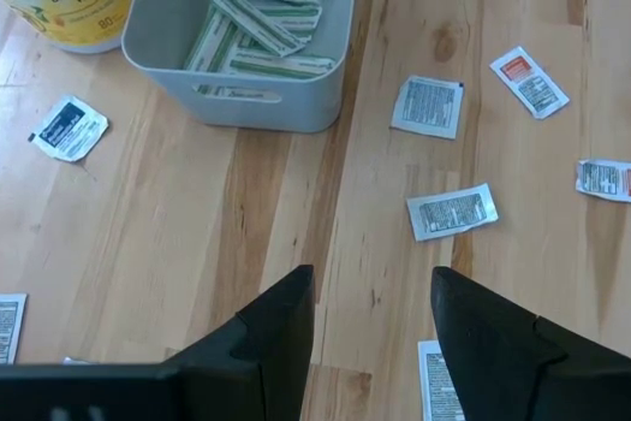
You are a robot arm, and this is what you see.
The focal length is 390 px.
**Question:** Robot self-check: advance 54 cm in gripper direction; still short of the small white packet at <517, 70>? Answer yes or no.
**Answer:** No.

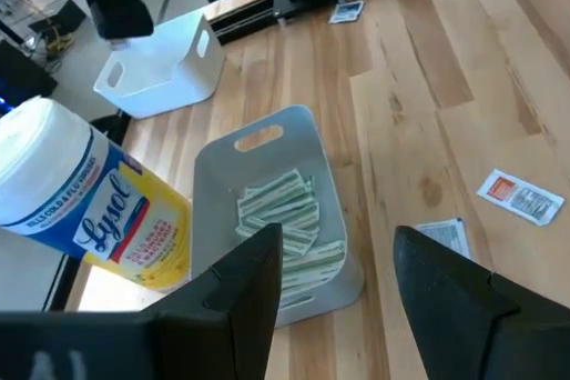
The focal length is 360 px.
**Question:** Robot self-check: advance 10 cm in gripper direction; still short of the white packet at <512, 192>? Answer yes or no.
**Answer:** Yes.

